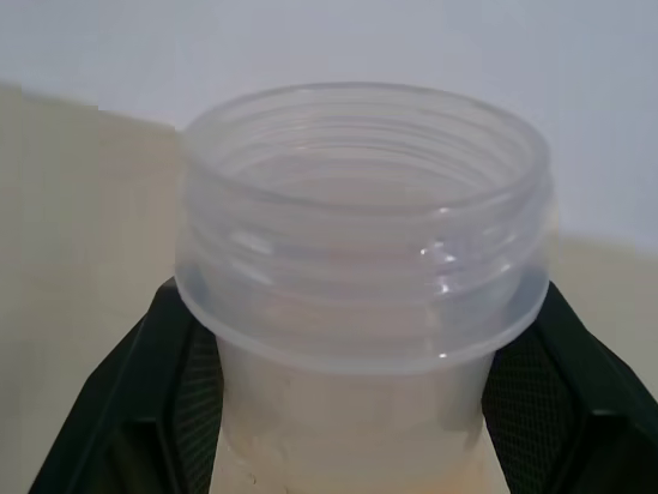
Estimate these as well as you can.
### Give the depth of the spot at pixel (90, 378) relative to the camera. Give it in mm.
61 mm.

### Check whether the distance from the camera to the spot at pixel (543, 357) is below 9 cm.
Yes.

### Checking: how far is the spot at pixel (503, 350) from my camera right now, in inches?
2.8 in.

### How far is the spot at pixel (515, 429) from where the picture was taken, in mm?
69 mm.

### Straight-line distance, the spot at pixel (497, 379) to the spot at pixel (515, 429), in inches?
0.3 in.

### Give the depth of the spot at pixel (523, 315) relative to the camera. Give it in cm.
6.9 cm.

